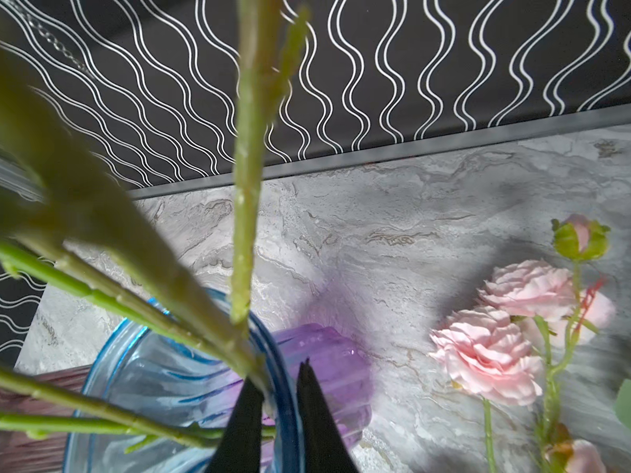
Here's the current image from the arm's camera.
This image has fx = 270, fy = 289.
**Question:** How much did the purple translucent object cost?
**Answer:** Can't tell from the photo.

**Question:** I want to know how far the spot at pixel [589, 301] is from the camera. Give it in millimeters. Reply in plain English.
**Answer:** Close to 212 millimeters.

**Question:** Distance of the spot at pixel [156, 32] from the lens, in millimeters? Reply in plain English.
**Answer:** I'd estimate 268 millimeters.

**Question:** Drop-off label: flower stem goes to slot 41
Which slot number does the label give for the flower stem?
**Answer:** The label gives slot 41.

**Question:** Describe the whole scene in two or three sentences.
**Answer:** A clear container with a blue tint stands on a grey marble-patterned surface, with green stems rising out of it close to the camera. A translucent purple object sits next to it, and pink flowers lie to the right. Behind the surface is a dark backdrop with white wavy lines.

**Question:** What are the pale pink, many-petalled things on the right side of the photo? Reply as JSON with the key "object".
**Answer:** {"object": "flowers"}

**Question:** Is it the case that the spot at pixel [530, 104] lies farther from the camera than the green stem located at [247, 352]?
**Answer:** yes

**Question:** In terms of depth, which comes first from the camera: the spot at pixel [428, 216] or the spot at pixel [494, 410]? Reply in plain English.
**Answer:** The spot at pixel [494, 410] is closer.

